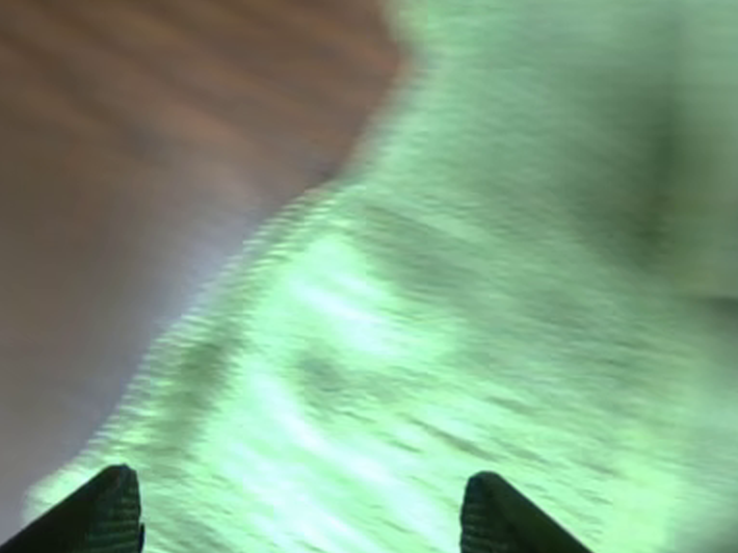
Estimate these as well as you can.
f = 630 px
Along where the gripper points, the separation between its tips and the cloth seen at (580, 303) is 6.3 centimetres.
Relative to the gripper, the cloth seen at (580, 303) is on the right.
For the arm to point straight at the cloth seen at (580, 303), its up/down shift in the gripper's own frame is 0.7 centimetres up.
